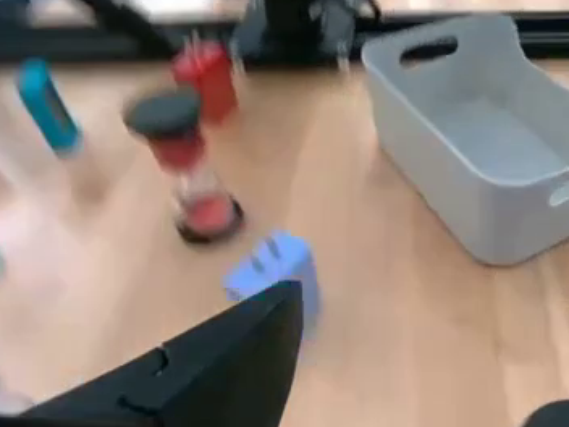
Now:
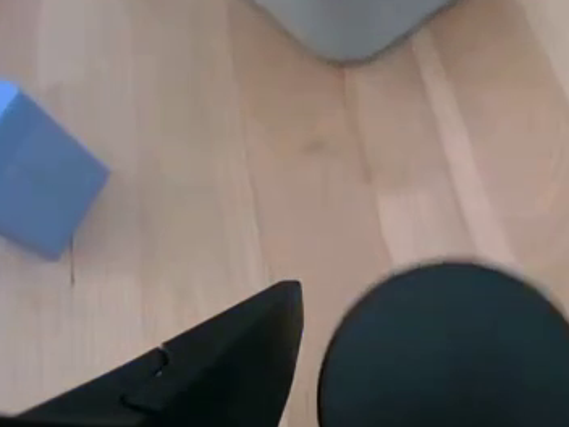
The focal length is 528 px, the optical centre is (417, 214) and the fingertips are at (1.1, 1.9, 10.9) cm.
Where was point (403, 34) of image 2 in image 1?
[534, 254]
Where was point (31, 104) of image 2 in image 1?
[310, 258]
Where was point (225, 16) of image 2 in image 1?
[411, 215]
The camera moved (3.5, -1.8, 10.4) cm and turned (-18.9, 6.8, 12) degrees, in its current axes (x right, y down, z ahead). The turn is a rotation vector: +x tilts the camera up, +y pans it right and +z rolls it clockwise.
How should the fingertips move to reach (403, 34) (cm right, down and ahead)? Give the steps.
In image 1: (534, 254)
Lens distortion: small
Corrected for the turn = (534, 254) rotated by (18.9, -6.8, -12) degrees = (460, 59)
Shift in x = 460 - 403 = 57 px
Pixels from centre = 460 - 417 = 43 px
Depth = (focal length * move right - pixels from centre * move ahead) / shift = (528 * 3.5 - 43 * 10.4) / 57 = (1848 - 447.2) / 57 = 1400.8 / 57 = 24.6 cm
Right of the camera = (x - centre x) * depth / focal length = (403 - 417) * 24.6 / 528 = -0.7 cm
Down from the camera = (y - centre y) * depth / focal length = (34 - 214) * 24.6 / 528 = -8.4 cm
From the fingertips = (right, down, depth) - fingertips = (-0.7, -8.4, 24.6) - (1.1, 1.9, 10.9) = (-1.8, -10.3, 13.7) cm
Would closing now pinch that exact spot? no
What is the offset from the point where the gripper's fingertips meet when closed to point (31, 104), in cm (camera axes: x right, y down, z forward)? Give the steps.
In image 1: (310, 258)
Lens distortion: small
Corrected for the turn = (310, 258) rotated by (18.9, -6.8, -12) degrees = (233, 111)
Shift in x = 233 - 31 = 202 px
Pixels from centre = 233 - 417 = -184 px
Depth = (focal length * move right - pixels from centre * move ahead) / shift = (528 * 3.5 - (-184) * 10.4) / 202 = (1848 - (-1913.6)) / 202 = 3761.6 / 202 = 18.6 cm
Right of the camera ~ -13.8 cm
Down from the camera ~ -3.9 cm
From the fingertips = (right, down, depth) - fingertips = (-13.8, -3.9, 18.6) - (1.1, 1.9, 10.9) = (-14.9, -5.8, 7.7) cm
Would closing now pinch that exact spot? no
